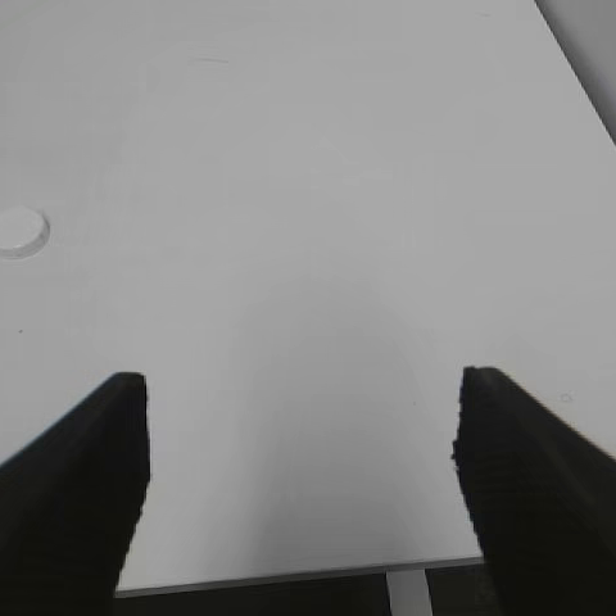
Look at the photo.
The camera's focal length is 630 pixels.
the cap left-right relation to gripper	Left.
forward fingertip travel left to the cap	13.0 in.
